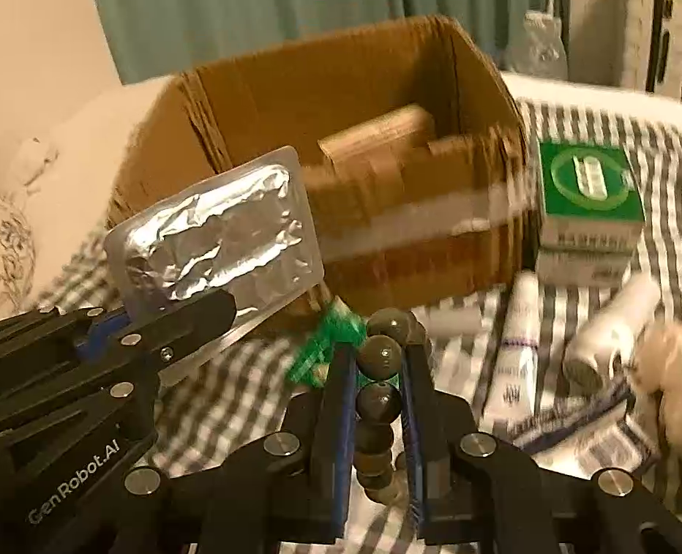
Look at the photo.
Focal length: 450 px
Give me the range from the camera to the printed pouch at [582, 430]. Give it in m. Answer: About 0.215 m.
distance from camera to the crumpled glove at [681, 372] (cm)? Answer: Maybe 19.9 cm.
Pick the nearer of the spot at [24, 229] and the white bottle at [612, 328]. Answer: The white bottle at [612, 328].
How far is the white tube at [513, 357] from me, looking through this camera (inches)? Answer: About 11.1 in.
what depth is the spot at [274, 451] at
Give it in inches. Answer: Estimated at 3.2 in.
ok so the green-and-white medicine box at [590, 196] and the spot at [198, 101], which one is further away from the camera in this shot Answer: The spot at [198, 101] is further.
